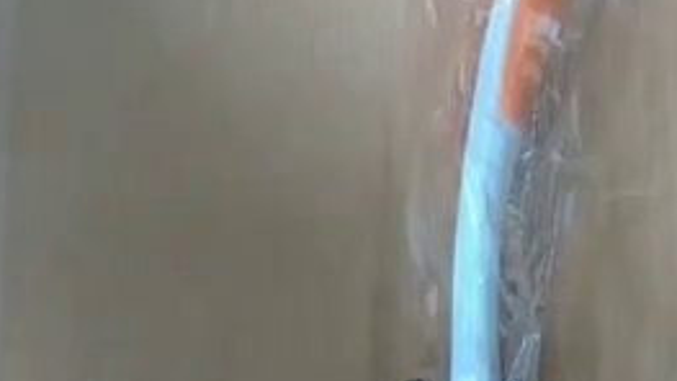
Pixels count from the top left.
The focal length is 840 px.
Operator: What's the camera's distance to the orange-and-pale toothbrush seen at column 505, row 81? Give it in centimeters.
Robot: 10.1
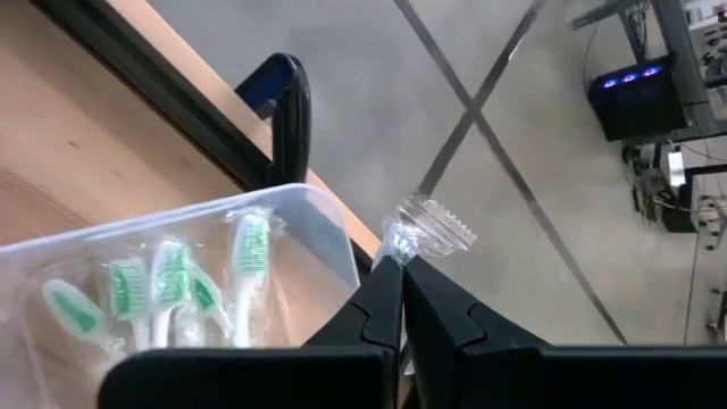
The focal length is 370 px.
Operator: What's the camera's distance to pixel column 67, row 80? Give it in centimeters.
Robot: 17.6
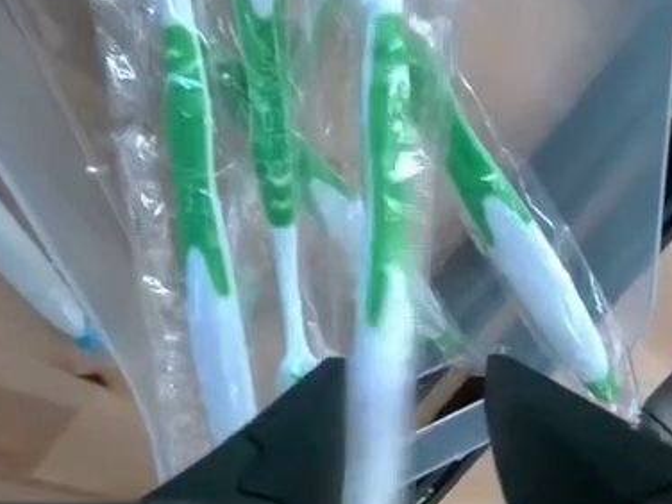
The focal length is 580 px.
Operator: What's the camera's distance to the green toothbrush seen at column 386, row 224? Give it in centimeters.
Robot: 11.8
